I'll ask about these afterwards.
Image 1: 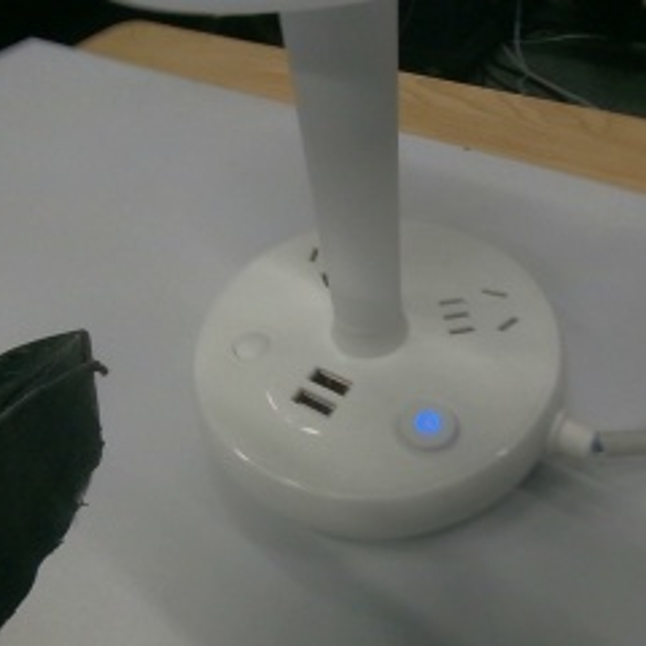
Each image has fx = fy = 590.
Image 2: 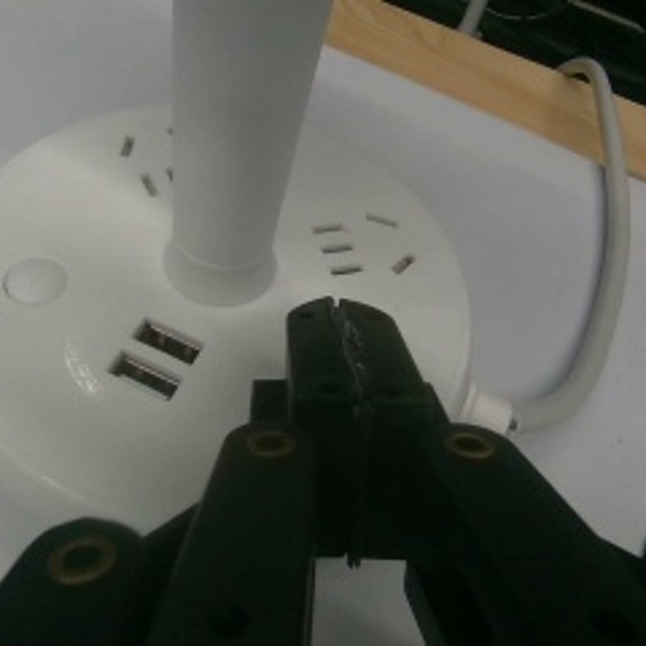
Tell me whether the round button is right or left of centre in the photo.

Left.

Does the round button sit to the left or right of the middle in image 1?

Right.

